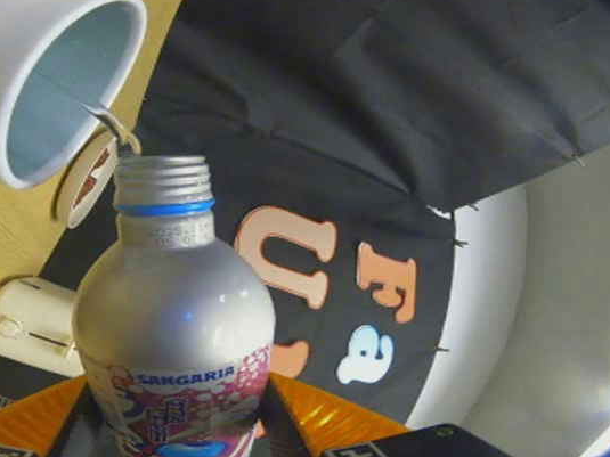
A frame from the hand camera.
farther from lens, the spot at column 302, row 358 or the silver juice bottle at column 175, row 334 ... The spot at column 302, row 358
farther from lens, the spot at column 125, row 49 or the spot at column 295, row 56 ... The spot at column 295, row 56
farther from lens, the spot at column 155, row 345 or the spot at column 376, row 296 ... The spot at column 376, row 296
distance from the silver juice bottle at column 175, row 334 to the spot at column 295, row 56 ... 827 mm
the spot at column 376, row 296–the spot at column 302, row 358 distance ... 305 mm
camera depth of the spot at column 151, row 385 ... 89 mm
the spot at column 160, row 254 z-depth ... 95 mm
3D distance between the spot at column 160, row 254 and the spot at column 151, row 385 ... 43 mm
